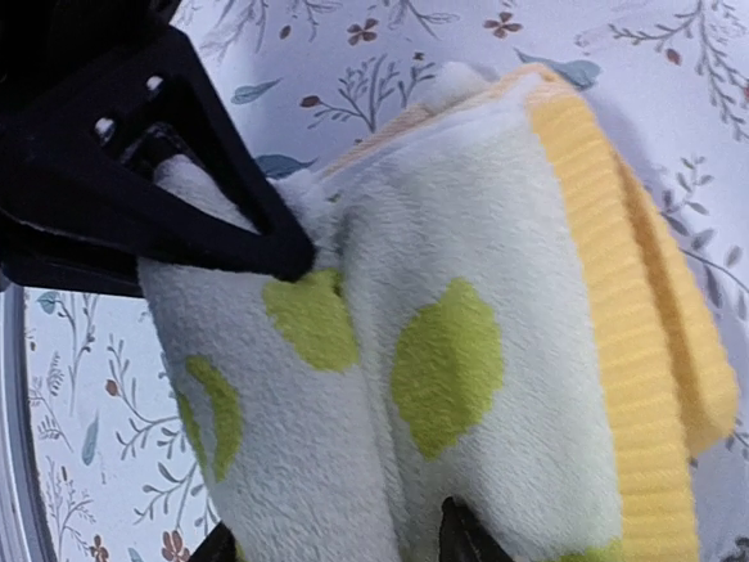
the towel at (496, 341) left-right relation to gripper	Right
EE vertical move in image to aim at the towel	Up
